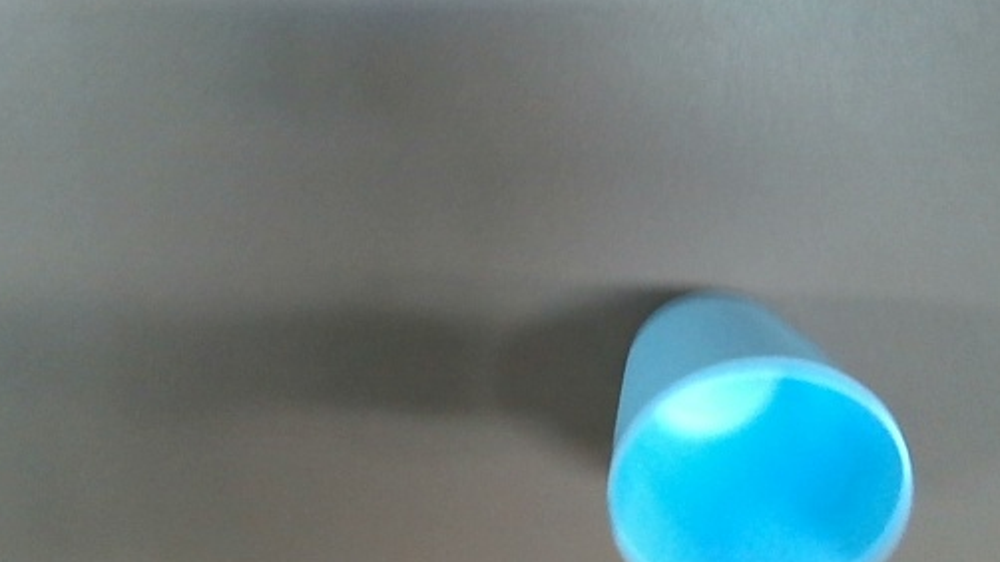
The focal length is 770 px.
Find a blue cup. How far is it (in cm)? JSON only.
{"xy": [759, 485], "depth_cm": 26.0}
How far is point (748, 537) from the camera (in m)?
0.24
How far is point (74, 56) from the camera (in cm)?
25.0
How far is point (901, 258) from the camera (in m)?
0.25
